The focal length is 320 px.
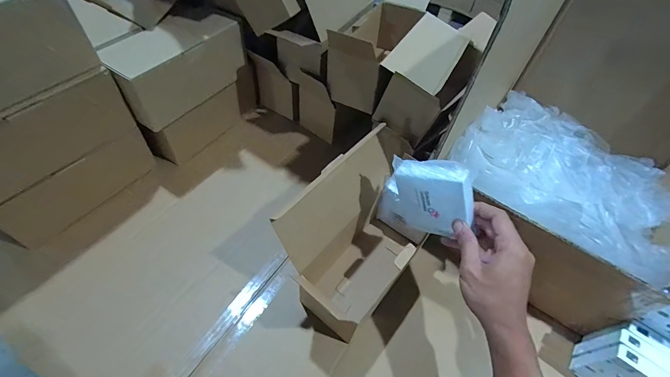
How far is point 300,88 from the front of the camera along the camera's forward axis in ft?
2.029

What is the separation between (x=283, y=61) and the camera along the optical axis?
1.934ft

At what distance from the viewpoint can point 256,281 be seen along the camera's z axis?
1.550 ft

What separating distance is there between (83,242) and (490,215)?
1.997ft

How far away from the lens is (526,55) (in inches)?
21.16

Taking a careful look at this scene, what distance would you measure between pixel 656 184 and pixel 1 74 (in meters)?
0.975

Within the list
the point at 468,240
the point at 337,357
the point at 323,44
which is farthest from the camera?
the point at 323,44

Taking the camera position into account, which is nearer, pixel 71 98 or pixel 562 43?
pixel 71 98

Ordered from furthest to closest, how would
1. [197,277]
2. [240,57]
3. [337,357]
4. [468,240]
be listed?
[240,57] → [197,277] → [337,357] → [468,240]

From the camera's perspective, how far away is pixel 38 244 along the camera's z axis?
0.474 m

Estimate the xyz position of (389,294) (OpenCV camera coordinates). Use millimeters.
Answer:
(80, 157, 478)

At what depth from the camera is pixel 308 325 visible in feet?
1.452

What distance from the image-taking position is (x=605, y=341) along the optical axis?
15.70 inches

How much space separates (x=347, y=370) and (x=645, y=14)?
0.634 m

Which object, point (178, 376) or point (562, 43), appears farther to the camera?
point (562, 43)

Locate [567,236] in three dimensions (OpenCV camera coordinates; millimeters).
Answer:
(275, 56, 382)

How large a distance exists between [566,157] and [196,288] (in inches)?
22.65

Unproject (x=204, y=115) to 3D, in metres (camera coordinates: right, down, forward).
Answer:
(-0.237, -0.132, 0.585)

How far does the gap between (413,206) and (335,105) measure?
261 millimetres

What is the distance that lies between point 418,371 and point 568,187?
13.02 inches

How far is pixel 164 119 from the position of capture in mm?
513

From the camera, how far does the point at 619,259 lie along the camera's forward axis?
0.367m

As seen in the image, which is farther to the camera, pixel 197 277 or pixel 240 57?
pixel 240 57
